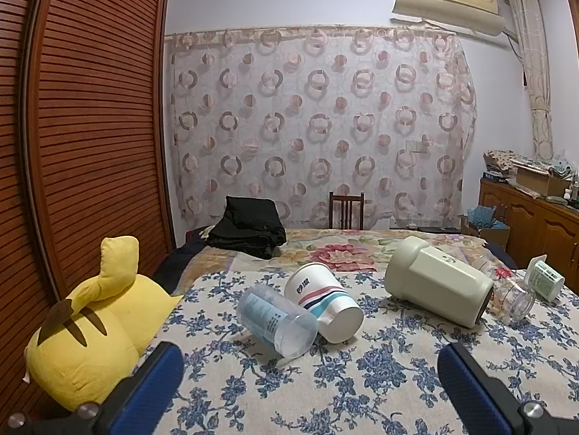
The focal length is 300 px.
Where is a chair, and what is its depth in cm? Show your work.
Position in the image: (347, 210)
Opposite edges: (328, 210), (363, 211)
Size in pixels = √((363 − 328)² + (211 − 210)²) = 35 px
Actual size ≈ 26.4 cm
Distance from the camera = focal length × actual size / size in pixels = 300 × 26.4 / 35 = 226.3 cm
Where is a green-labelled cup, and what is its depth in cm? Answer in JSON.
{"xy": [545, 278], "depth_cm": 39.1}
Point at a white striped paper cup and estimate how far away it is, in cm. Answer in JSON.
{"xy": [325, 308], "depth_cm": 33.1}
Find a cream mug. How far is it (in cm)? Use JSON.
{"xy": [438, 288], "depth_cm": 35.4}
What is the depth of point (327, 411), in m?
0.249
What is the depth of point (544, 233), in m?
1.392
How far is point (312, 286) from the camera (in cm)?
35.4
